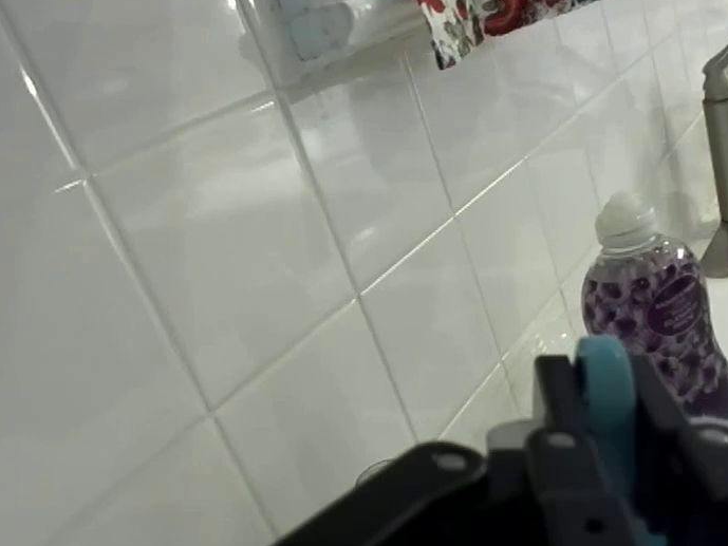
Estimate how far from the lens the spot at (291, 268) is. Roughly 15.5 inches.
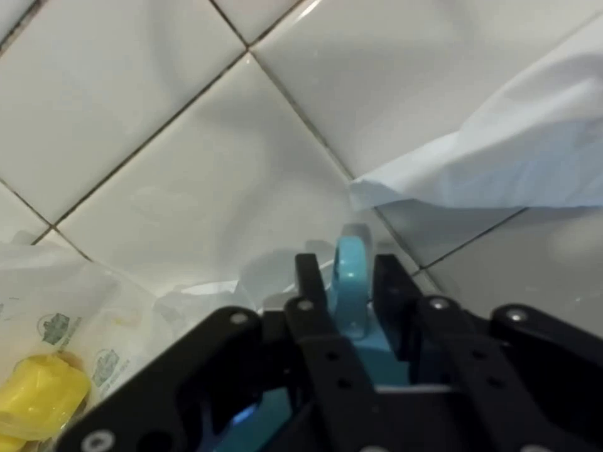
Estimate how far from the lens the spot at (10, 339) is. Roughly 8.0 inches.
